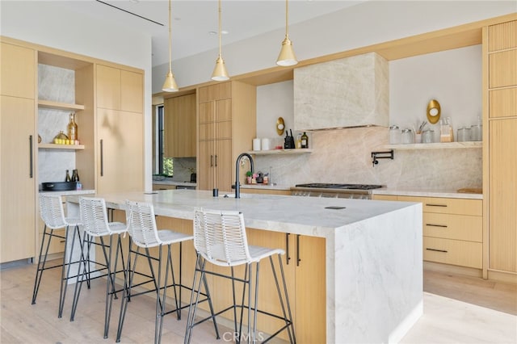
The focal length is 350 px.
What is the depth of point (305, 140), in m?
5.262
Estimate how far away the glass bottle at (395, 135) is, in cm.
446.9
